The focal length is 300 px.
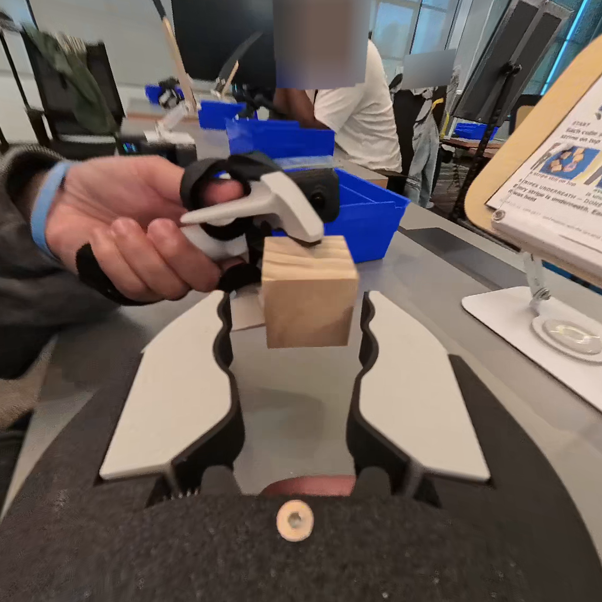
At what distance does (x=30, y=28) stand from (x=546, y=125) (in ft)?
9.12

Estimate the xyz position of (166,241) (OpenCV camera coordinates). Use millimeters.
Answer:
(-80, -34, 178)

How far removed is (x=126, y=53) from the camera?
3.86m

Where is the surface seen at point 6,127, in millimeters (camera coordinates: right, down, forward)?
(-3565, -2069, 3679)

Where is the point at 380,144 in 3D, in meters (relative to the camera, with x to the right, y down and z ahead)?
(0.345, -0.672, 1.341)

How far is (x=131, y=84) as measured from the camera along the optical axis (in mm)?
4020

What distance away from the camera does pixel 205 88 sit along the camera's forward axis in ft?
12.62

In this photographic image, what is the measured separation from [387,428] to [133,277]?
0.573 feet

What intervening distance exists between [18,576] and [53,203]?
0.21 m

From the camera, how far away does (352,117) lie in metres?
1.25

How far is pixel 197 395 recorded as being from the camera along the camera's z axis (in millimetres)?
75

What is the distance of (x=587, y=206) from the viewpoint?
28.9cm

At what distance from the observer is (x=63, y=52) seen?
192.7cm

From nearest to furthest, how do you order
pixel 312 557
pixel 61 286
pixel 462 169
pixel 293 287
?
pixel 312 557 → pixel 293 287 → pixel 61 286 → pixel 462 169

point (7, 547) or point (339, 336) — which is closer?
point (7, 547)

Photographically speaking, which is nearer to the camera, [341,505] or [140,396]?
[341,505]

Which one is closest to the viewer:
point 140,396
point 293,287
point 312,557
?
point 312,557

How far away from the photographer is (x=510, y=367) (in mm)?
330

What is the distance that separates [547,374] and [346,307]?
0.33 m

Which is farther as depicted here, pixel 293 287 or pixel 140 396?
pixel 293 287

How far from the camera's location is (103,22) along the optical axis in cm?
366.8

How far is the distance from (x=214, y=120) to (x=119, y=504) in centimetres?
175.3

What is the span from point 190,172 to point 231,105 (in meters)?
1.61
